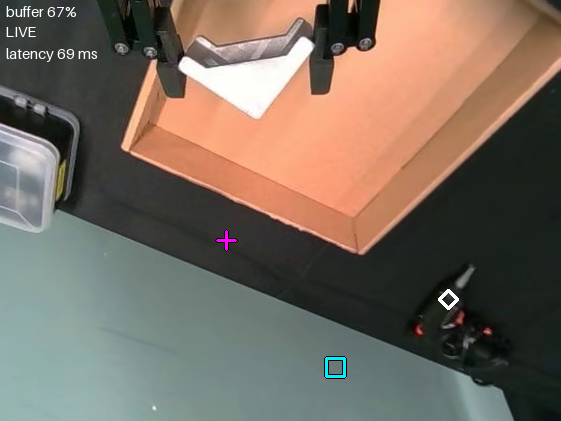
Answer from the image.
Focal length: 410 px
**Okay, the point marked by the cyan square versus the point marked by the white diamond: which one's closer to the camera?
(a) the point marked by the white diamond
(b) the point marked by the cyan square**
(a)

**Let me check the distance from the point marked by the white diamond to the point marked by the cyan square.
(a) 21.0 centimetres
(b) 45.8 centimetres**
(b)

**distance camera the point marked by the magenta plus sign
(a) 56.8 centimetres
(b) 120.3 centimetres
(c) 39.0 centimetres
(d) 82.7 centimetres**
(c)

